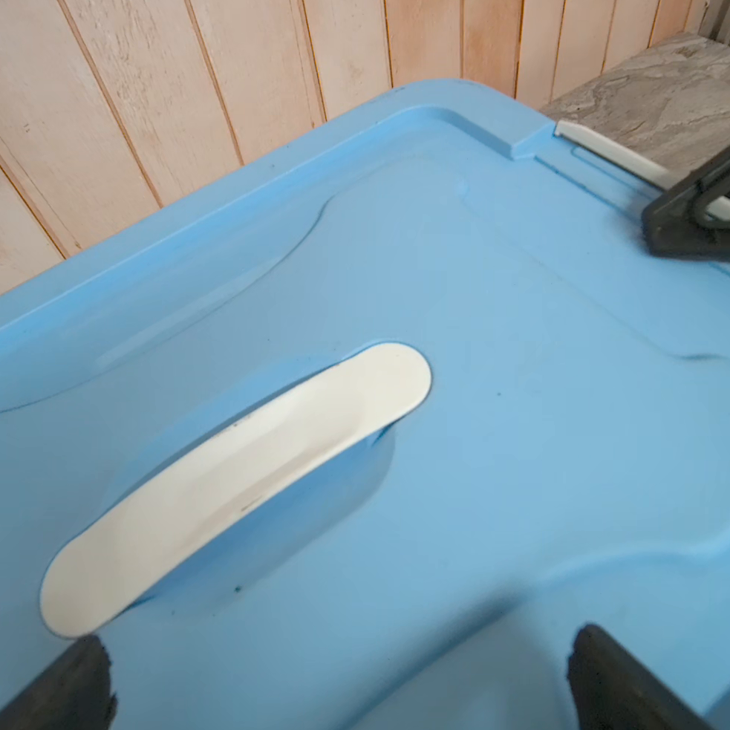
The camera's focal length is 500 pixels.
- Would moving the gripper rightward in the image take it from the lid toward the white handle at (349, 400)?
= no
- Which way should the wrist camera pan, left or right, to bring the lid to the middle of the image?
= right
